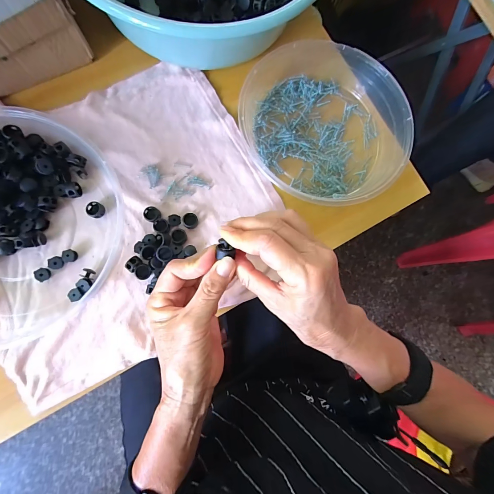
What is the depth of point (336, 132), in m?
0.31
